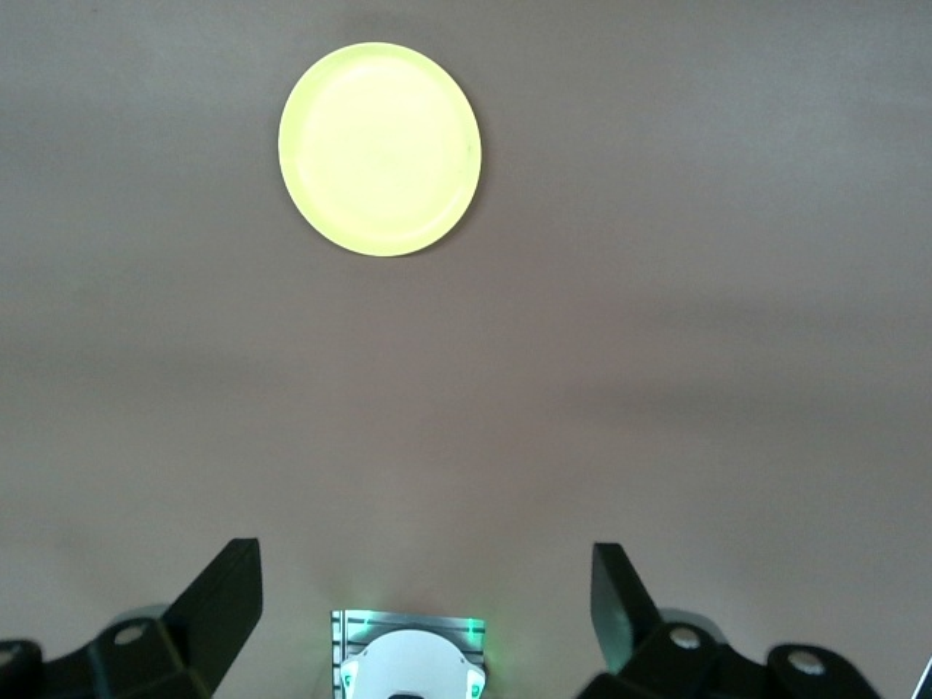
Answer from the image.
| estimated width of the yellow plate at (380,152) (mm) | 184 |
